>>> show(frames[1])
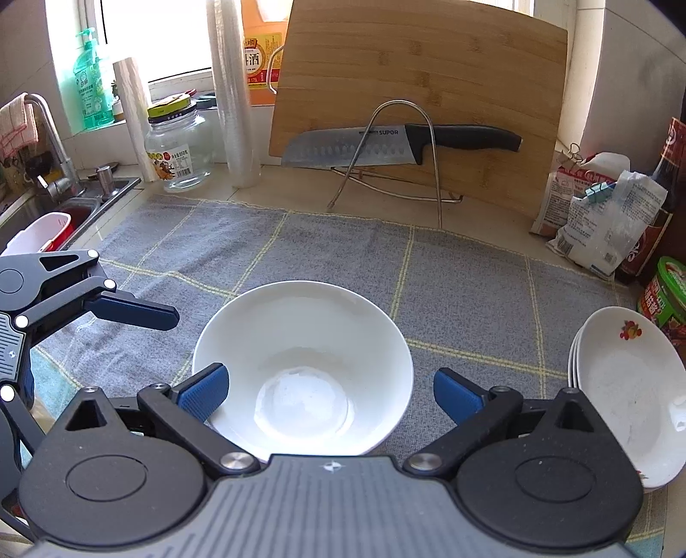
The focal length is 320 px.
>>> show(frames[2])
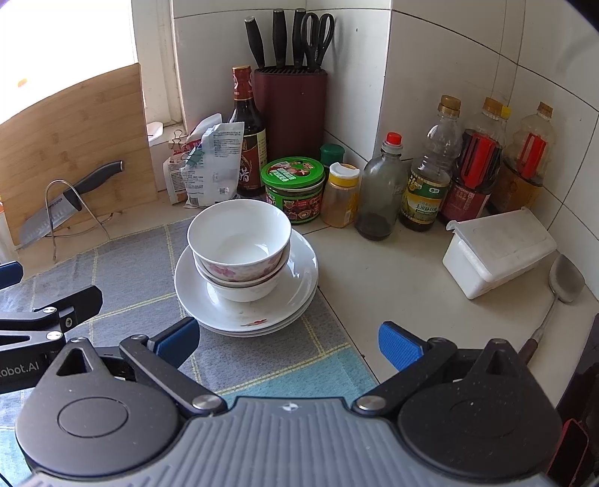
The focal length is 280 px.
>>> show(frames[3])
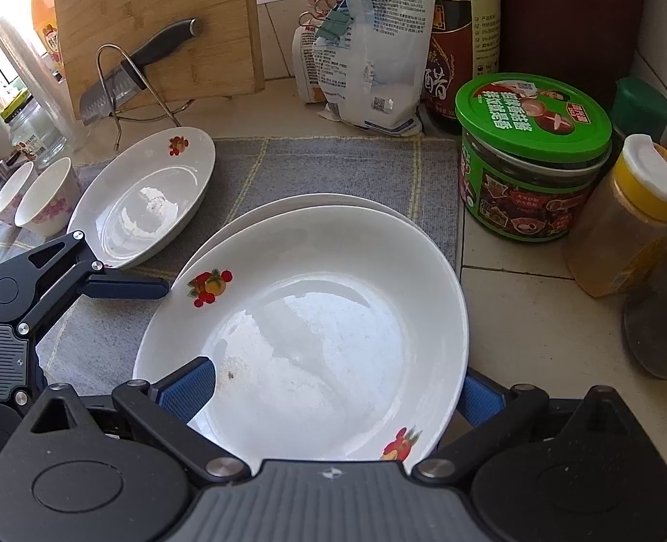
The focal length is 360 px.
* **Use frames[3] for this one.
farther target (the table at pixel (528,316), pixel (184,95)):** Pixel (184,95).
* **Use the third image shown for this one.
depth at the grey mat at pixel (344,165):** 0.290 metres.
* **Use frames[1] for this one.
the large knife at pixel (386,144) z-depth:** 0.337 metres.
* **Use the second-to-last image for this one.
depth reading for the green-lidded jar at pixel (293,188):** 0.411 metres.
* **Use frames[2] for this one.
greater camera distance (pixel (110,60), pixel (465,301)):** Pixel (110,60).
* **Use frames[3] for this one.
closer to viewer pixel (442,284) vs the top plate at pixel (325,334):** Pixel (442,284).
